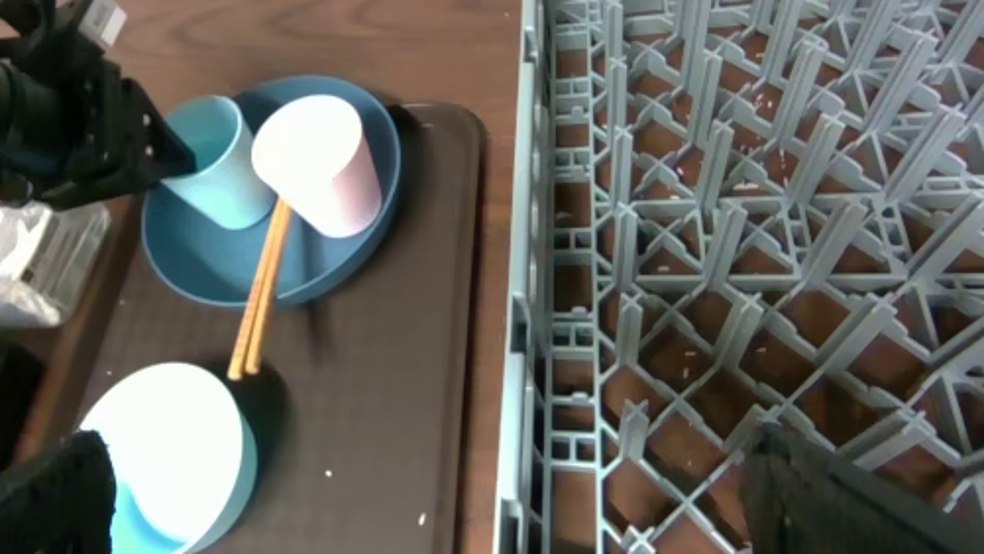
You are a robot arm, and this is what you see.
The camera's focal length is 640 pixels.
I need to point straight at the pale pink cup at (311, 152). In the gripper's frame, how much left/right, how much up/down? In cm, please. 7.0 cm to the left, 4.6 cm down
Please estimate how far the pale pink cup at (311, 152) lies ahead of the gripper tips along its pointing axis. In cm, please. ~34.4 cm
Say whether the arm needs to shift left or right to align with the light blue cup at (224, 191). left
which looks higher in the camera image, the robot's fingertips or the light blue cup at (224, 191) the light blue cup at (224, 191)
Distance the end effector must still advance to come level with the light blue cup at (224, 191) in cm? ~35.6 cm
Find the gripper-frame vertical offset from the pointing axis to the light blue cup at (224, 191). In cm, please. 7.8 cm down
